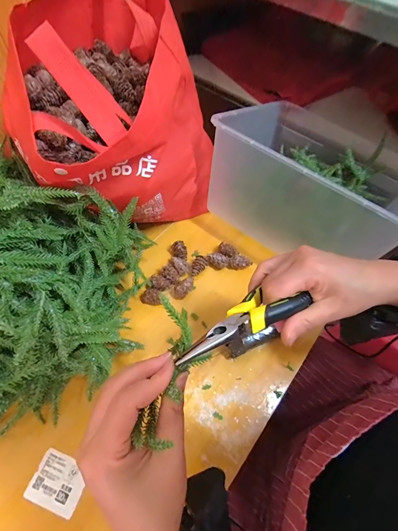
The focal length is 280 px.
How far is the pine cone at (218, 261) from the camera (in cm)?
45.3
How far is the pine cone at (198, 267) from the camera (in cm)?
44.6
